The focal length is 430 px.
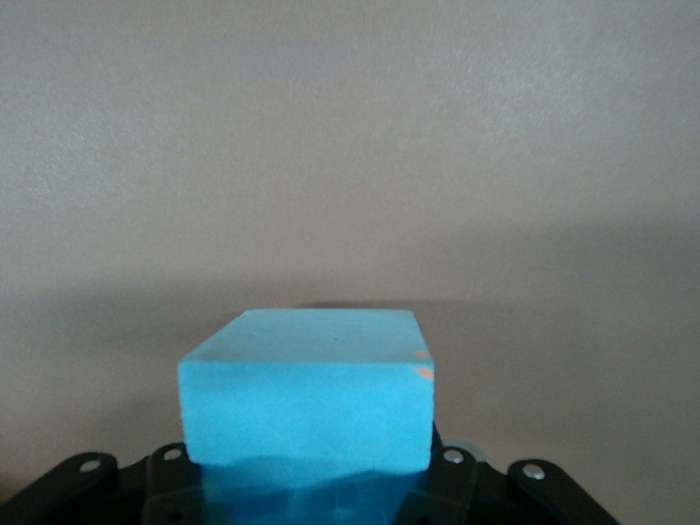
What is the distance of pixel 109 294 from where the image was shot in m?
0.18

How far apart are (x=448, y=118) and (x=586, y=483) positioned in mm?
182

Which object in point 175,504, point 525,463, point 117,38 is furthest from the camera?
point 117,38

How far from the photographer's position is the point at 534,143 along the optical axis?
0.572ft

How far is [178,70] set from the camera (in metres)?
0.17

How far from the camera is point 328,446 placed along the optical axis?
9.7cm

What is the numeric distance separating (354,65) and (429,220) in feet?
0.23

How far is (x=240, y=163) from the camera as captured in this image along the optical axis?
6.89 inches

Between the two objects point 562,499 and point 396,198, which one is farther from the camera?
point 396,198

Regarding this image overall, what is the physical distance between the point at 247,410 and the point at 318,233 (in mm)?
97

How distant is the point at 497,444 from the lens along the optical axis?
0.20 metres

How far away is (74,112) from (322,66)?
102 millimetres

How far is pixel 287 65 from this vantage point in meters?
0.17

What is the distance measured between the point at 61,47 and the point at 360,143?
0.12 metres

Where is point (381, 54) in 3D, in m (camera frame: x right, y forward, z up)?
(0.011, 0.168, 0.085)

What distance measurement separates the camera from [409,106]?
171mm

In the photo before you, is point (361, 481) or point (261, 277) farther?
point (261, 277)

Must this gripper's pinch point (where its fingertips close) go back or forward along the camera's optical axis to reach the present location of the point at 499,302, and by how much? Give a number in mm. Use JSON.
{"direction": "forward", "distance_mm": 22}

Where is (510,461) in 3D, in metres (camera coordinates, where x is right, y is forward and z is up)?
(0.074, 0.199, -0.092)

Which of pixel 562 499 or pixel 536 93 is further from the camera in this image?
pixel 536 93

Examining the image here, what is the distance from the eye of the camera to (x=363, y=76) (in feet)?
0.56

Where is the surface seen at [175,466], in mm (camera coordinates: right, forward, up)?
(-45, 106, -50)

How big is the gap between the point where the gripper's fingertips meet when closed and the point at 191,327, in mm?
74

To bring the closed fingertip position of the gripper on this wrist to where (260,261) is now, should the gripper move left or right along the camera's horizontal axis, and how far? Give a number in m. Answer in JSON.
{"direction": "left", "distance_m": 0.029}

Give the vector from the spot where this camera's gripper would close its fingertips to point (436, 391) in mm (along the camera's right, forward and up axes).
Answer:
(48, 28, 6)

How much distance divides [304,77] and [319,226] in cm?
6.0

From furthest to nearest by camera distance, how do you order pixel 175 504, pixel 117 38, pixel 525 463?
pixel 117 38 > pixel 525 463 > pixel 175 504
